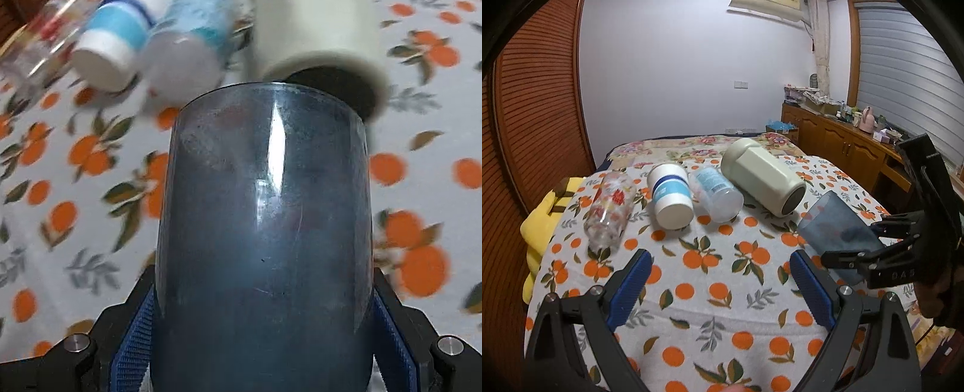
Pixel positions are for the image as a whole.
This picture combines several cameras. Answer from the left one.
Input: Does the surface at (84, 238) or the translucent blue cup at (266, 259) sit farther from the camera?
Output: I think the surface at (84, 238).
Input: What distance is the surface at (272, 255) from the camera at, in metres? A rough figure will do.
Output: 0.08 metres.
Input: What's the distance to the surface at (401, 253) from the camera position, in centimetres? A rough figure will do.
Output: Around 16 centimetres.
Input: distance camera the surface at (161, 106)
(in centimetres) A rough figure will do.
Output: Somewhere near 25 centimetres.
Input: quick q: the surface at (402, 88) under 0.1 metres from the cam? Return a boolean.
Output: false
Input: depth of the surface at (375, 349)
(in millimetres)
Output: I'd estimate 92 millimetres.
